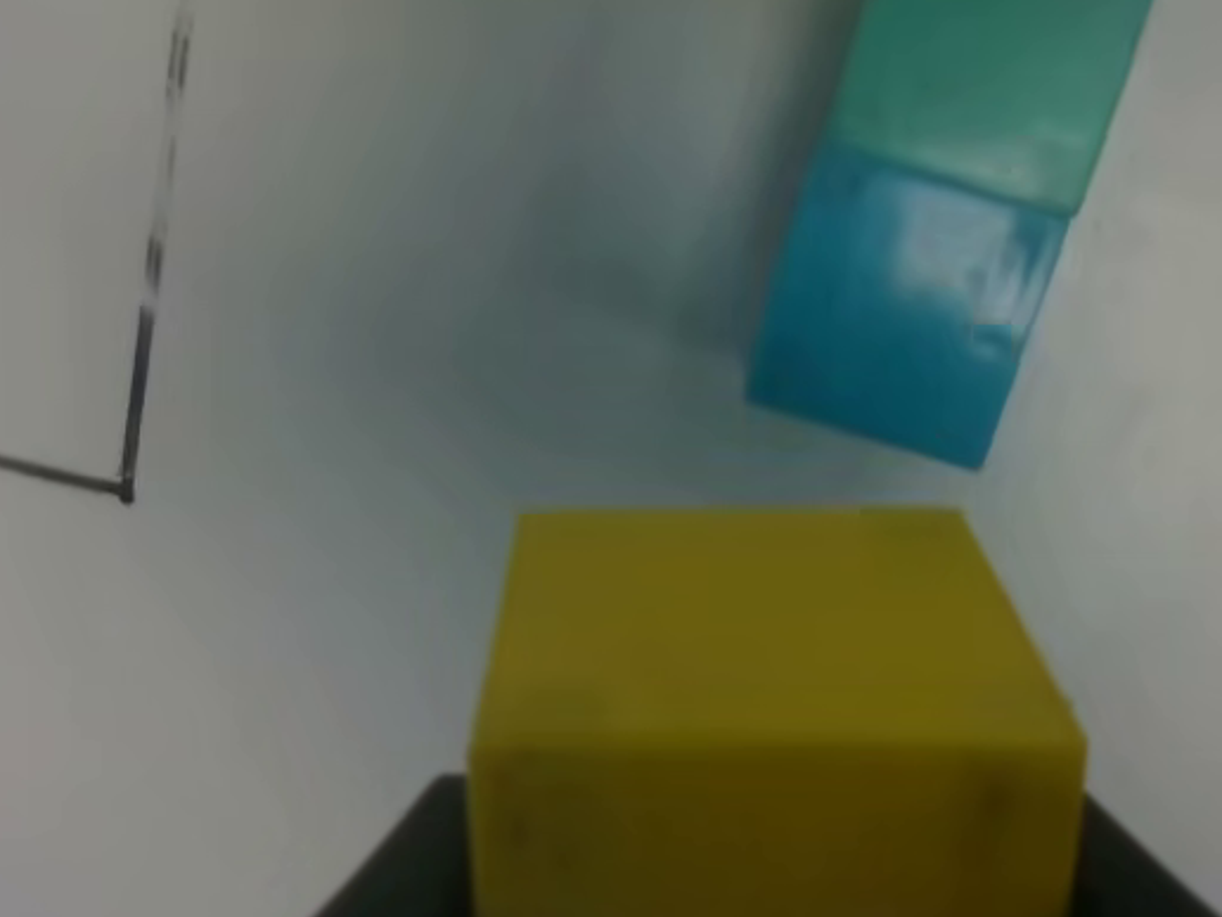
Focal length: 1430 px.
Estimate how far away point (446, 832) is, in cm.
10.8
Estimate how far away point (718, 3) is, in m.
0.253
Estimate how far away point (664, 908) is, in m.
0.102
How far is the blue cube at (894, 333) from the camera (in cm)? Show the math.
Physical size ~ 4.2 cm
Opposite edges: (861, 434), (944, 182)
Apparent size = sqrt((944 - 861)**2 + (434 - 182)**2) = 265 px
Distance = focal length * physical size / apparent size = 1430 * 4.2 / 265 = 22.7 cm
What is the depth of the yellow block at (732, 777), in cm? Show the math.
Physical size ~ 4.2 cm
Opposite edges: (472, 777), (1081, 777)
Apparent size = 1081 - 472 = 609 px
Distance = focal length * physical size / apparent size = 1430 * 4.2 / 609 = 9.9 cm
